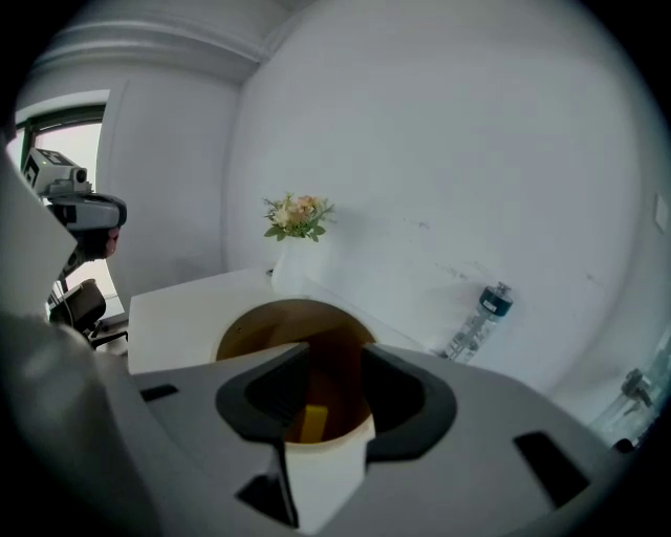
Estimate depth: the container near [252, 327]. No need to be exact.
7 in

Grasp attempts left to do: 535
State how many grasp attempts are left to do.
There are 535 grasp attempts left to do.

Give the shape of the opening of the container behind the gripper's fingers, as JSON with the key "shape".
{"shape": "round"}

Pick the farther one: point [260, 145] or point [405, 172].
point [260, 145]

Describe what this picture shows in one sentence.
A fisheye view past a gripper's dark fingers shows a round container with a yellow object inside on a white surface, with flowers in a white vase and a clear bottle near a pale wall.

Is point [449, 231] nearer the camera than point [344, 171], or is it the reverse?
point [449, 231]

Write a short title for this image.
Gripper Over a Round Container

